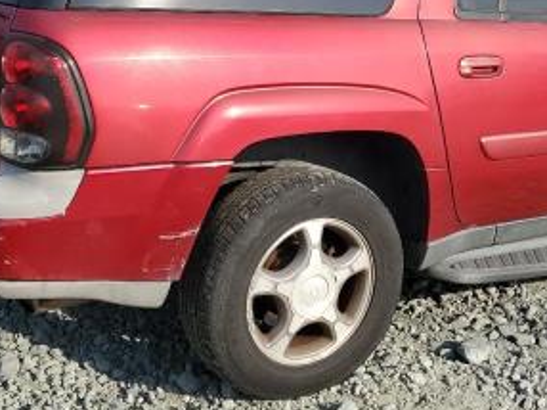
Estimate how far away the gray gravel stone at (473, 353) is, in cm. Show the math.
Edge pixels: (457, 350), (494, 350)
Physical span ≈ 13.5 cm
Span in pixels = 494 − 457 = 37 px
Focal length ≈ 970 px
Depth = focal length × physical span ÷ span in pixels = 970 × 13.5 ÷ 37 = 353.9 cm
